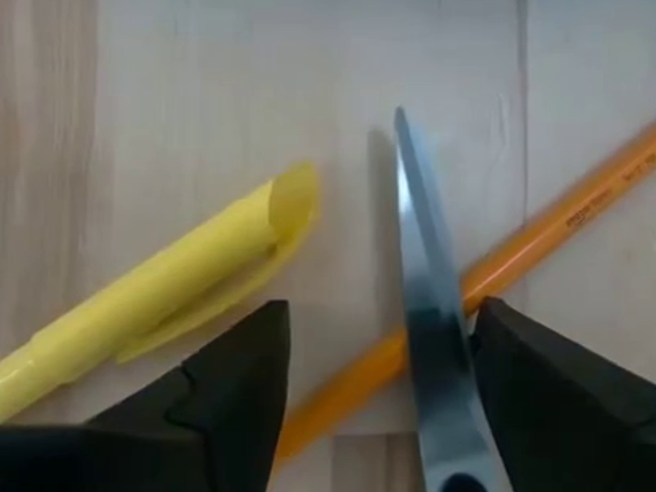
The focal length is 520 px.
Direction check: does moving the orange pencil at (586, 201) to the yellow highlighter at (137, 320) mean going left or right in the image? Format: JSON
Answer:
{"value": "left"}
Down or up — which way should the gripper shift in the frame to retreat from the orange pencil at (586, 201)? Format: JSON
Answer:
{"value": "down"}
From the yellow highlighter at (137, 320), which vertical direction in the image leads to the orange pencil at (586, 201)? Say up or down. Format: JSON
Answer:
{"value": "up"}
